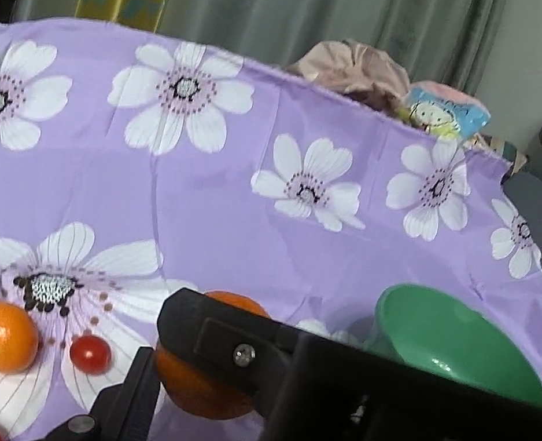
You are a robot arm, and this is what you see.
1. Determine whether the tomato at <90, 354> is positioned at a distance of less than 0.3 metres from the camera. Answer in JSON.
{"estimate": true}
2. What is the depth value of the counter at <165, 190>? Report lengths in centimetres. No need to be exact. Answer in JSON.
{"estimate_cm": 47}
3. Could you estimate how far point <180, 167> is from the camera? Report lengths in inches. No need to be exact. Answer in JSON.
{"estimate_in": 21}
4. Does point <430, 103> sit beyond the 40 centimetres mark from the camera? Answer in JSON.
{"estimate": true}
